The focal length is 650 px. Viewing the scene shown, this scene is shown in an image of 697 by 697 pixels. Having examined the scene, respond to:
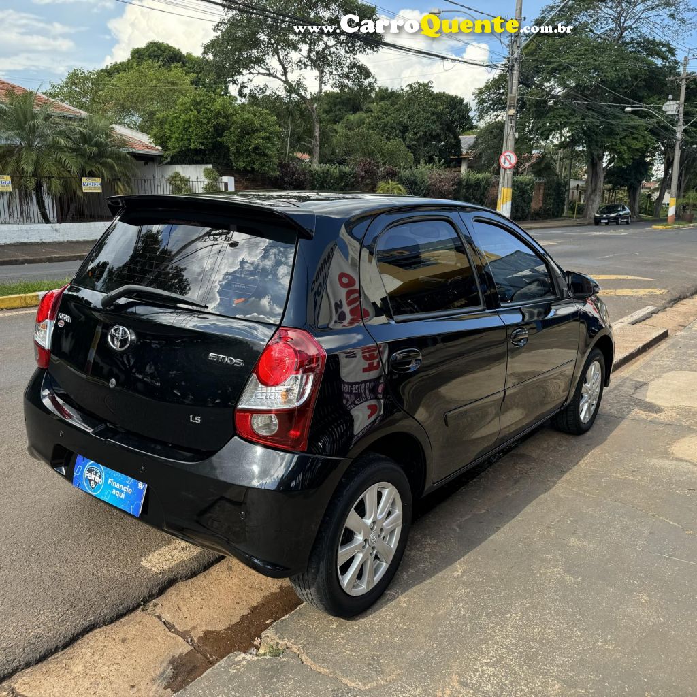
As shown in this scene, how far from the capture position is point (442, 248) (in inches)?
123

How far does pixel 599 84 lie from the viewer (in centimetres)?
3900

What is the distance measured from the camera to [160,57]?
5850cm

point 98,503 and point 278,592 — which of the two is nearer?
point 278,592

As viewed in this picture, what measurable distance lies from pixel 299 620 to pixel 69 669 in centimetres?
84

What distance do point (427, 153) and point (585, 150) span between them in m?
10.4

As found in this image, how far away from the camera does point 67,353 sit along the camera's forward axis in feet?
9.18

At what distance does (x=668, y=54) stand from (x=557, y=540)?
4980cm

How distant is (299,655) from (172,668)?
18.1 inches

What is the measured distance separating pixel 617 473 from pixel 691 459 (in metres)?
0.66

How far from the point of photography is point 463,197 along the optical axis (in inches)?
1385

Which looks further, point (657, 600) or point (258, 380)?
point (657, 600)

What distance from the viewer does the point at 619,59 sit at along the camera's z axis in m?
39.4

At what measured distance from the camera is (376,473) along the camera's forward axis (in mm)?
2520

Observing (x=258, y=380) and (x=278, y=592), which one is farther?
(x=278, y=592)

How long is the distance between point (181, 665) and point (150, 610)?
0.37 meters

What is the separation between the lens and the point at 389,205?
2875 millimetres

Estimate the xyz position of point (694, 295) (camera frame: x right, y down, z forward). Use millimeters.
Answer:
(6339, -966, 11820)

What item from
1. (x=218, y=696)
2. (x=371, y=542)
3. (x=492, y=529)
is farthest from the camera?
(x=492, y=529)

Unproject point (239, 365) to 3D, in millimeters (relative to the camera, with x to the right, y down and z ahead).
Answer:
(-390, 62, 2303)

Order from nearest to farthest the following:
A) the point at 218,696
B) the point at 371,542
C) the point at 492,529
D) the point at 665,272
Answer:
the point at 218,696 < the point at 371,542 < the point at 492,529 < the point at 665,272

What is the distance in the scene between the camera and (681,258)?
17.9m

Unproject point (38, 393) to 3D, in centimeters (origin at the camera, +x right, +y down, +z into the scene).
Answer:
(-139, 20, 290)
